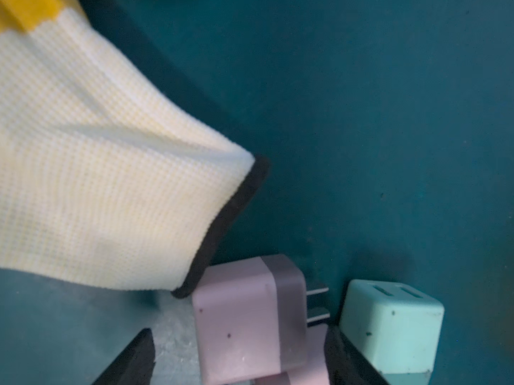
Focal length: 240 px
Q: Right or left: which way to slide the gripper toward the yellow work glove located at (50, 167)? Answer in a sentence.
A: To center on the yellow work glove located at (50, 167), the arm must translate left.
Q: How should the TCP move, along its own three axes, to reach the teal plug located at (393, 326)? No need to be exact. Answer in a sentence.
A: The fingertips will meet the teal plug located at (393, 326) after a gripper-frame move of 3 inches right, 1 inch down and 0 inches forward.
Q: I want to know how far the pink plug located at (242, 319) is from the camera. No need to be exact. Answer in a sentence.
A: The depth of the pink plug located at (242, 319) is 4 inches.
